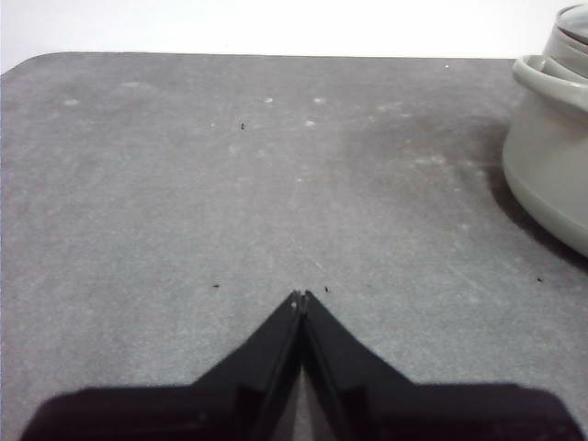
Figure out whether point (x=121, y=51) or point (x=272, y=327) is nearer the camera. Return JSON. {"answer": "point (x=272, y=327)"}
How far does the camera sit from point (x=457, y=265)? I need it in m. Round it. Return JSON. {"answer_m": 0.30}
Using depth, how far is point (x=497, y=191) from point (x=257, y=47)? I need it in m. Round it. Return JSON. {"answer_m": 0.47}
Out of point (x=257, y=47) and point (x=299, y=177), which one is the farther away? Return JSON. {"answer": "point (x=257, y=47)"}
